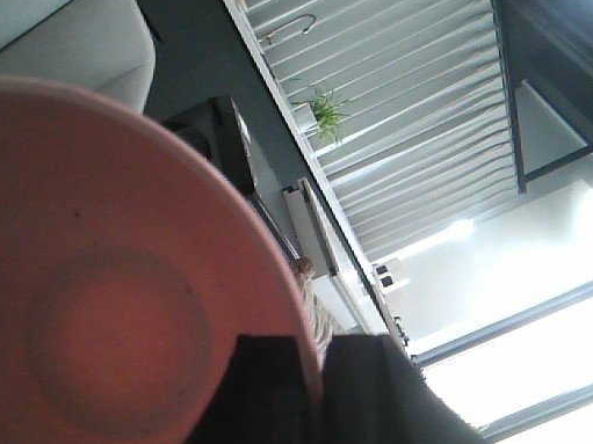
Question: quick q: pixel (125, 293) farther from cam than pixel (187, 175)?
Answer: Yes

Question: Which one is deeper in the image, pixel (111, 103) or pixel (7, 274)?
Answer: pixel (7, 274)

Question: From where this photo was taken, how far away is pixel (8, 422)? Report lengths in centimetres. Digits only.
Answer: 17.1

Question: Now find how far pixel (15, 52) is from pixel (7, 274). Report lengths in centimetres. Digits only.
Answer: 91.4

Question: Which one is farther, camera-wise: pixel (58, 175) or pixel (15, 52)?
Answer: pixel (15, 52)

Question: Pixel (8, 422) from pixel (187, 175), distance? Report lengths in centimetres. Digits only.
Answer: 9.6

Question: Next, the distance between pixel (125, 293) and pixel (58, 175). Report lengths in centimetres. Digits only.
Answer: 4.3

